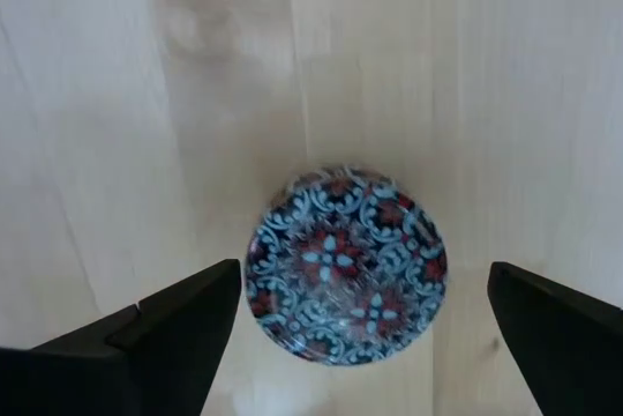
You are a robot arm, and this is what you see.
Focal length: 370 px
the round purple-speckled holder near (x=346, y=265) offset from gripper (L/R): 0.2 inches to the left
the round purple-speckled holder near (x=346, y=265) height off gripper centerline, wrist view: 0.2 inches up
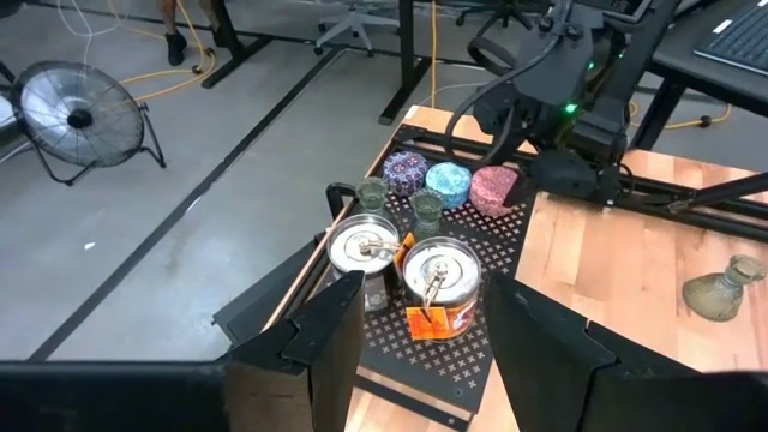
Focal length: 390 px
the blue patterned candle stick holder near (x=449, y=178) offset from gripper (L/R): 2.8 inches to the right
